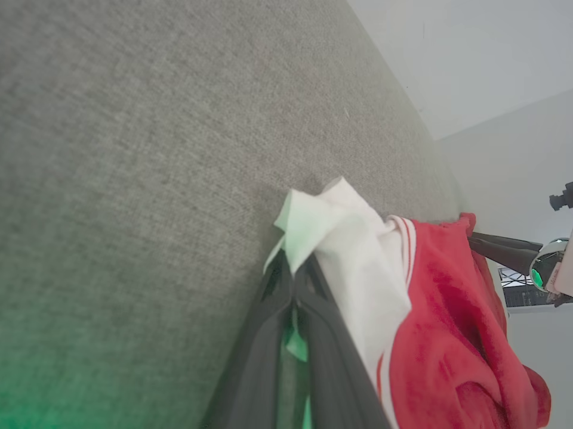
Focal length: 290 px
> Could you estimate how far the surface at x=145, y=263 is from the camera? Answer in cm.
7.1
> How far from the camera would you say the surface at x=135, y=214 is? Answer in cm.
7.1
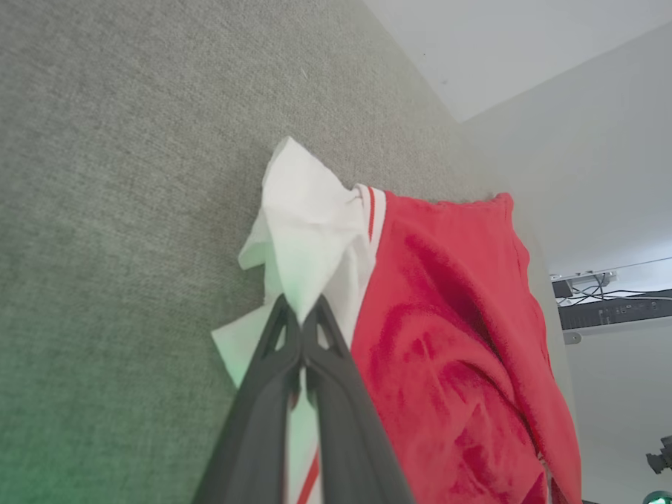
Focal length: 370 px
> Could you estimate how far the surface at x=126, y=484 is from the camera? Answer in cm.
9.1
> How far from the camera would you say the surface at x=555, y=214 is? Answer in cm.
90.9
